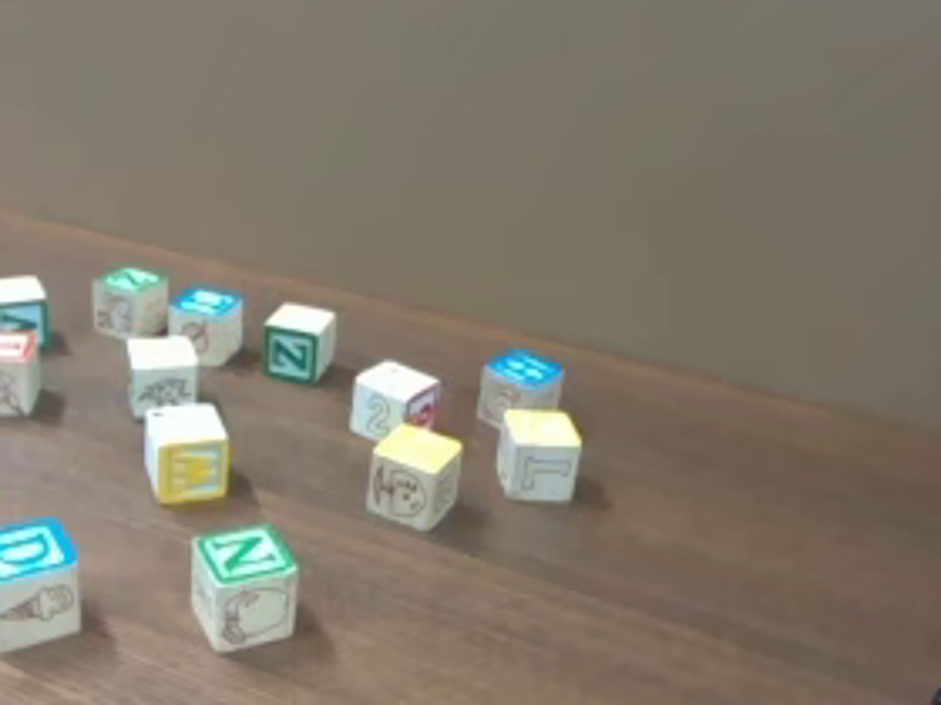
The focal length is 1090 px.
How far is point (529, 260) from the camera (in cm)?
64.2
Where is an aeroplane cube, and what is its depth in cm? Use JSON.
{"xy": [186, 438], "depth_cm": 45.1}
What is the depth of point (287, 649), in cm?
38.3
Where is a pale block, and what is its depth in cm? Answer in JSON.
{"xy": [21, 555], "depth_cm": 37.0}
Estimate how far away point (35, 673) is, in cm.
36.1
